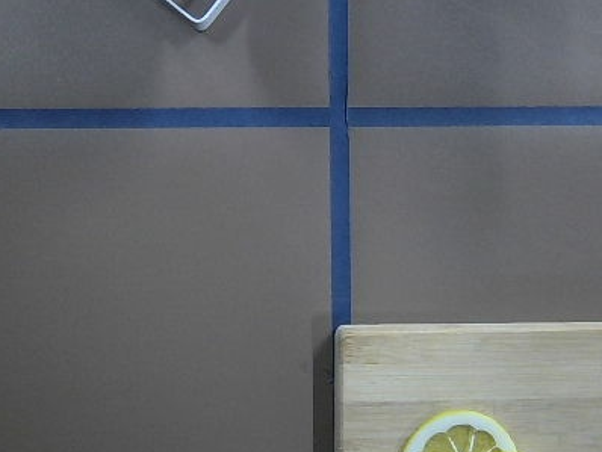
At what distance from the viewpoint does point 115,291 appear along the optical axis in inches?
13.71

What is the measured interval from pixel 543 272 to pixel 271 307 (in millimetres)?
141

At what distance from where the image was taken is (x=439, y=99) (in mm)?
360

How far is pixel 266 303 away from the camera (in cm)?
35.2

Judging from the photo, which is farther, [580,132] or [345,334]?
[580,132]

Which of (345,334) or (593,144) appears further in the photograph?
(593,144)

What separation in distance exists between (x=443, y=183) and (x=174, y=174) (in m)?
0.136

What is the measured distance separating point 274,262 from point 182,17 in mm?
130

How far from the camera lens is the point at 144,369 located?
0.348 meters

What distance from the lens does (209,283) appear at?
1.152ft

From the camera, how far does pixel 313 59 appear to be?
1.169 feet

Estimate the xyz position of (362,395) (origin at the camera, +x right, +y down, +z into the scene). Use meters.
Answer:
(0.030, 0.082, 0.340)

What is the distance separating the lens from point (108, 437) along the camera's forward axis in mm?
346

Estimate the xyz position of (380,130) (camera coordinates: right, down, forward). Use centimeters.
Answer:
(4.0, -4.8, 35.8)

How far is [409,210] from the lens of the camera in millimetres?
358

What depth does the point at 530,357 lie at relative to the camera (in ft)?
1.133

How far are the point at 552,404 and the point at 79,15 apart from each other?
11.90 inches

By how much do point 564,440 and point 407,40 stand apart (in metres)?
0.215

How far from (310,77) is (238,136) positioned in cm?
4.7

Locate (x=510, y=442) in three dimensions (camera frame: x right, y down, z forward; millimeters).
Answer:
(102, 106, 341)
